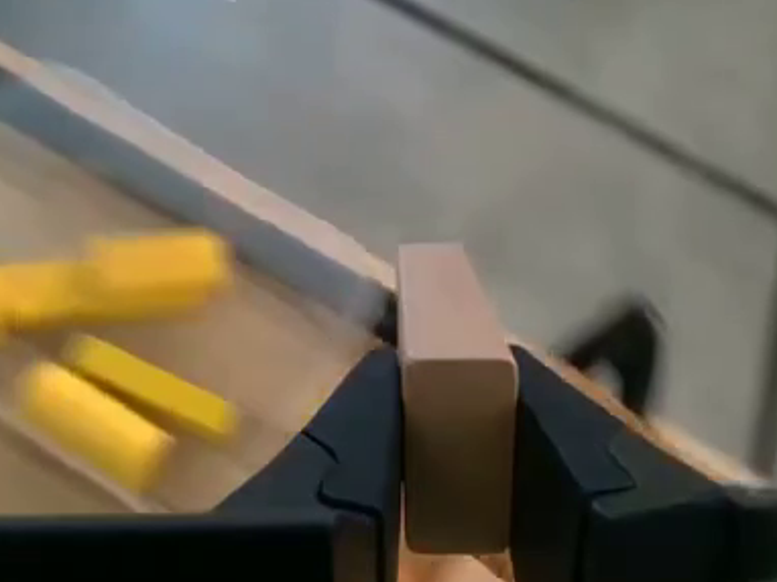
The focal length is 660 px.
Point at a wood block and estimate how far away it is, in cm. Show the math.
Position in the image: (458, 363)
Endpoints: (403, 400), (515, 396)
Apparent size = √((515 − 403)² + (400 − 396)²) = 112 px
Physical size ≈ 1.4 cm
Depth = focal length × physical size / apparent size = 660 × 1.4 / 112 = 8.2 cm
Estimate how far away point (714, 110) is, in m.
1.450
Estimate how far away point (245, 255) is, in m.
0.380
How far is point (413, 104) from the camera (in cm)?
128.7
